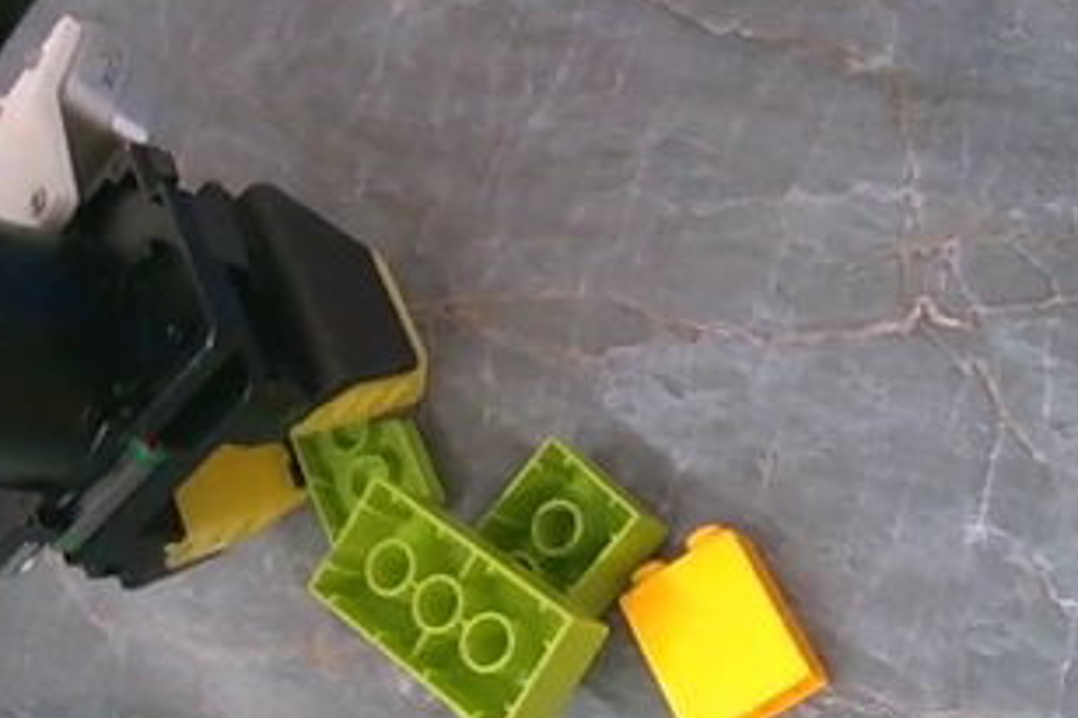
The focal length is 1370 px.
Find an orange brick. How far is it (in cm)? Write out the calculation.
Location: (722, 635)
Edges: (651, 672), (783, 598)
Size in pixels = √((783 − 651)² + (672 − 598)²) = 151 px
Real size ≈ 3.4 cm
Distance = focal length × real size / size in pixels = 1370 × 3.4 / 151 = 30.8 cm
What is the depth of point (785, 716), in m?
0.31
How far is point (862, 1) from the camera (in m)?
0.34
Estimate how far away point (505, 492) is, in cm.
32.6
